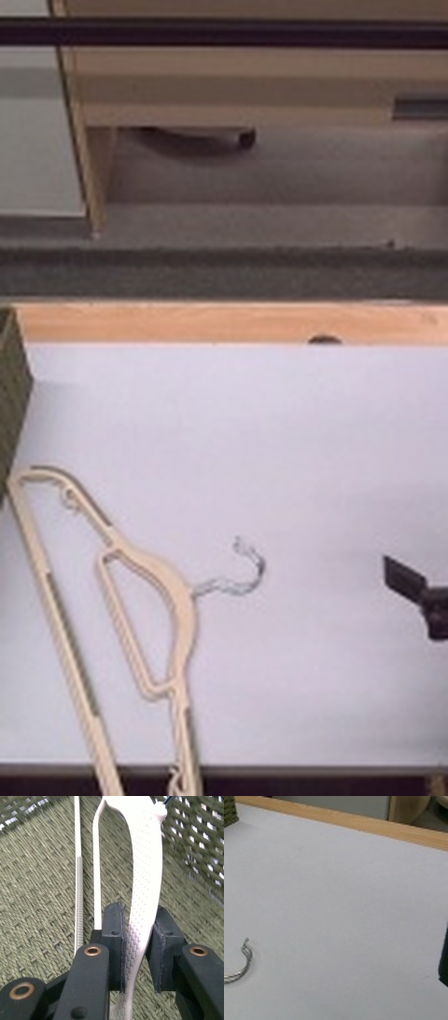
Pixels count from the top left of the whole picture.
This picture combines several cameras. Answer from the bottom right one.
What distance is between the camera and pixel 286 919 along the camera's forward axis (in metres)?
0.338

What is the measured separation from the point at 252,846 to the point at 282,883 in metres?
0.121

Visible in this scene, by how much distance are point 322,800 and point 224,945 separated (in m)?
1.531

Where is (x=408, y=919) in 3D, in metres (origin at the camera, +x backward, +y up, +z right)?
(-0.340, -0.011, 0.075)

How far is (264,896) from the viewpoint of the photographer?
368 millimetres

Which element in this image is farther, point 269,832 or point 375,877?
point 269,832

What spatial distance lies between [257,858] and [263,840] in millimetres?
57

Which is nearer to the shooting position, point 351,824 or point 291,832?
point 291,832

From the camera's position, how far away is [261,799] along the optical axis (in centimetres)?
65.8

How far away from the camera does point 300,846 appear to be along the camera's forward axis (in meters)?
0.466

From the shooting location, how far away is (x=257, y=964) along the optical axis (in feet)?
0.937

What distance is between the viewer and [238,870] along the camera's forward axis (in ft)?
1.357

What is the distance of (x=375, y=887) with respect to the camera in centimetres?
38.4

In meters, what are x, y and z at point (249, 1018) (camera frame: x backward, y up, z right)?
(-0.243, -0.092, -0.072)

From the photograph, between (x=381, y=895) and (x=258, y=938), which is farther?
(x=381, y=895)

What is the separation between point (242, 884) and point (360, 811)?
1.363 metres

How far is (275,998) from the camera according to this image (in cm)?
25.8
